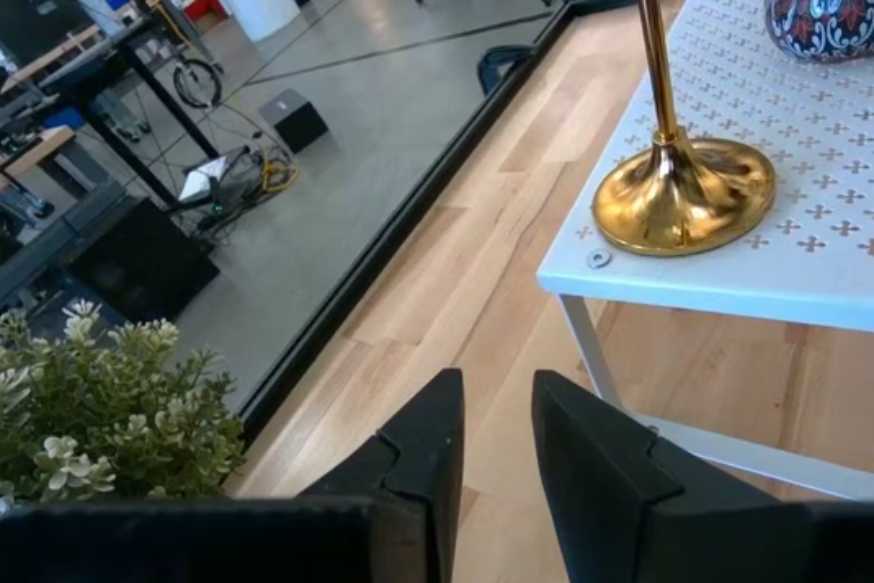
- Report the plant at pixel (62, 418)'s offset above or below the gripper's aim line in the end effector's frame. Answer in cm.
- The gripper should go 8.3 cm down.
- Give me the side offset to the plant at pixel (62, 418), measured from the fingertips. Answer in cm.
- I'd say 19.6 cm to the left.
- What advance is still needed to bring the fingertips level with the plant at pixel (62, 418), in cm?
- About 11.8 cm, forward only.
